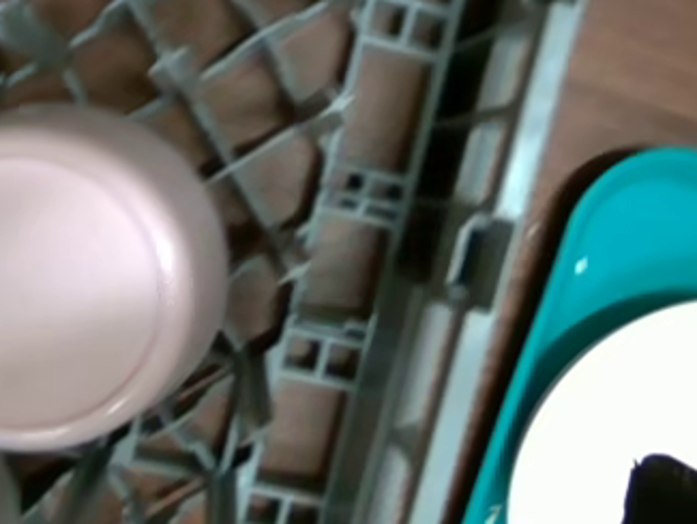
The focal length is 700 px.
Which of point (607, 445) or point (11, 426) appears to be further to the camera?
point (607, 445)

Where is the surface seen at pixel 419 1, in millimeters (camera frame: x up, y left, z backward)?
(106, -28, -281)

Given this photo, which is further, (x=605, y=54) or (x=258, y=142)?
(x=605, y=54)

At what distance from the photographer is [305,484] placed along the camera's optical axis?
30.9 centimetres

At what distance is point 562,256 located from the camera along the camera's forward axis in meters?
0.316

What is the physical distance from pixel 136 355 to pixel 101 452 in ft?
0.334

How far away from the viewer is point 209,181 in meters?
0.278

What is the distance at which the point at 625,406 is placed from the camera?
33.1 cm

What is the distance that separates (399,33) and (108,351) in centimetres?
17.1

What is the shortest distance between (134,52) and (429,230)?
0.461 ft

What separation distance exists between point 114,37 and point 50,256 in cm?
11.9

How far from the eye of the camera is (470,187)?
0.778 feet

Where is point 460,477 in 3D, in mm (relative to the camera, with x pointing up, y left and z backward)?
(-100, -51, -333)

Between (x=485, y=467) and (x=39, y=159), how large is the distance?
0.772 ft

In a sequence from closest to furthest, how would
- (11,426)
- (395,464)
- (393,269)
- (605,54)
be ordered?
(11,426)
(395,464)
(393,269)
(605,54)

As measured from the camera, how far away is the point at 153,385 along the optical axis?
0.211 m

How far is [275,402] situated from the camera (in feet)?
0.993

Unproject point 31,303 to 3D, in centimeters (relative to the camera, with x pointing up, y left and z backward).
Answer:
(-1.2, 9.4, -19.9)

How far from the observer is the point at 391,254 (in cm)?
29.4

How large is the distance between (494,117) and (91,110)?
13.4cm

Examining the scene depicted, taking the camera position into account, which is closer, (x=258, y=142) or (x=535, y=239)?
(x=258, y=142)

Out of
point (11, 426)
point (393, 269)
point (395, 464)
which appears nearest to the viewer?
point (11, 426)

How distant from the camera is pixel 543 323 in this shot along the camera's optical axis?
12.77 inches
